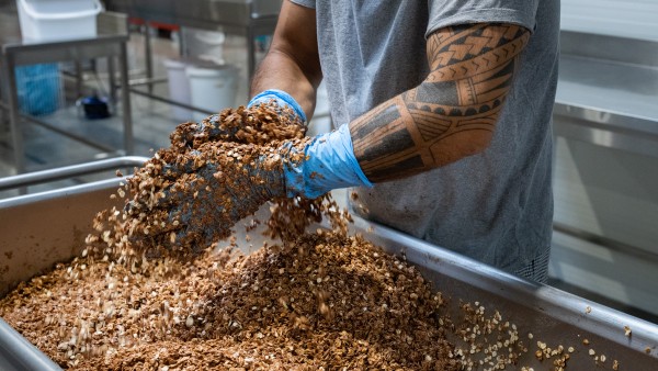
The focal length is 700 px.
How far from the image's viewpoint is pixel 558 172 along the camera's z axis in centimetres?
289

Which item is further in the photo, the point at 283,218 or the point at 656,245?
the point at 656,245

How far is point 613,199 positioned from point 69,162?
2.97 m

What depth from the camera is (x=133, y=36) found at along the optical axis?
838 cm

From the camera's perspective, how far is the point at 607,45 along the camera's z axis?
9.30 ft

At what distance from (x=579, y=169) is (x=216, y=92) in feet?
8.38

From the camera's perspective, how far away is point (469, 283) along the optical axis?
1.27 meters

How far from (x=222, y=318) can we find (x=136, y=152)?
366 cm

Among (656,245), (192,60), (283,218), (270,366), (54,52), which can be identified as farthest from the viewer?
(192,60)

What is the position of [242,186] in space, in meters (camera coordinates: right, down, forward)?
(-0.15, 0.00, 1.24)

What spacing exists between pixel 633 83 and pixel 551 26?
4.69 ft

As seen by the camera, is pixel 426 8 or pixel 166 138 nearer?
pixel 426 8

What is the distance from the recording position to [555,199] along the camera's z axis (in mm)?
2910

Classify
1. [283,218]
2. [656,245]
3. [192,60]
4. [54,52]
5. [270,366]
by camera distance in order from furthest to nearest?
[192,60] → [54,52] → [656,245] → [283,218] → [270,366]

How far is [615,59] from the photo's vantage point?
9.23 feet

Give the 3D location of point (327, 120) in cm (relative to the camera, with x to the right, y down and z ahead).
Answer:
(-1, -50, 538)

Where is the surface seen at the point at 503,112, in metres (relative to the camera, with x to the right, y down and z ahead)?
(0.33, -0.14, 1.32)

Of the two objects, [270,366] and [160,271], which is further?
[160,271]

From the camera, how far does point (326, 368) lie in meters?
1.20

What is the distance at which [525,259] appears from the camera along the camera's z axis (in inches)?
58.4

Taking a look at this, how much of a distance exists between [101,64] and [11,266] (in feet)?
20.6

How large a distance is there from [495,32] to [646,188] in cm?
178

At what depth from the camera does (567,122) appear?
7.89 ft
